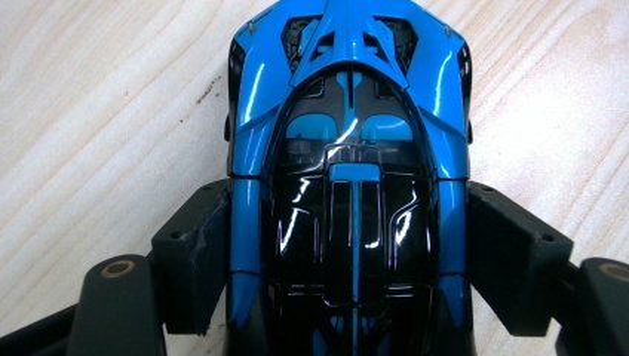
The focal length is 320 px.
Q: How long would a straight line from the blue toy car at (349, 149) to point (202, 83) be? Tell me briefly.
A: 70 millimeters
Q: which one closer to camera, point (202, 83) or point (491, 235)? Tell me briefly.
A: Point (491, 235).
Q: What's the depth of the blue toy car at (349, 149) in this frame? Tell me briefly.
A: Estimated at 76 millimeters.
Q: Which has the larger distance to the camera, point (215, 18) or point (248, 215)? Answer in a sentence.
A: It would be point (215, 18).
